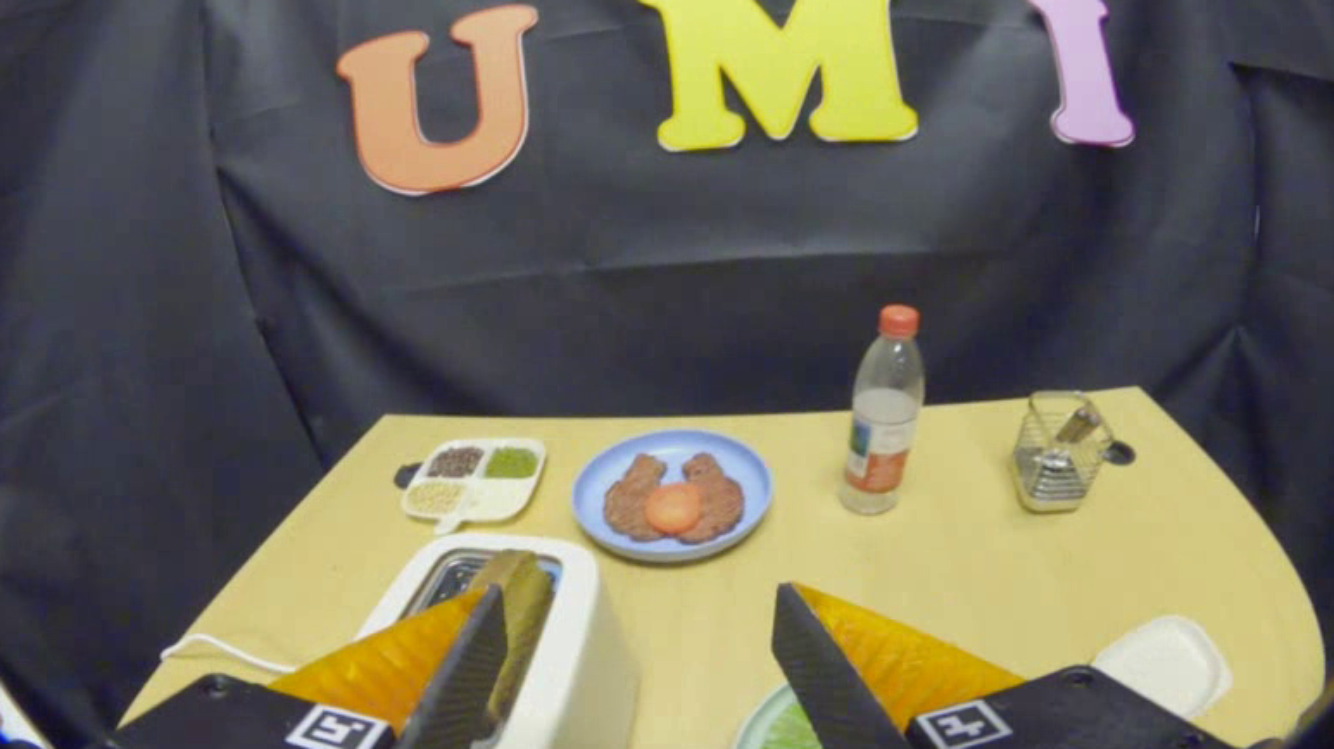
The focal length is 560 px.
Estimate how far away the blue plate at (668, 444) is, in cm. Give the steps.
Physical size: about 20.6 cm
Opposite edges: (573, 496), (770, 496)
Size in pixels = 770 - 573 = 197 px
Depth = focal length * physical size / size in pixels = 560 * 20.6 / 197 = 58.6 cm
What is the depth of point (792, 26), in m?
0.602
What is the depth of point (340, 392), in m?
0.882
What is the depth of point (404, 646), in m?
0.102
